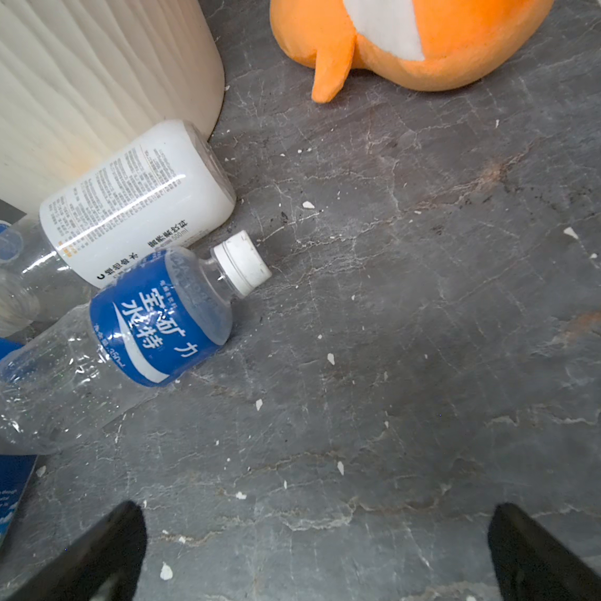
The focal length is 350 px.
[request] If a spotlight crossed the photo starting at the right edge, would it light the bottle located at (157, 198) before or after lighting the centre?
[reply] After.
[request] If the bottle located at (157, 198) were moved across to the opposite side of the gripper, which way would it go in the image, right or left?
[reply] Right.
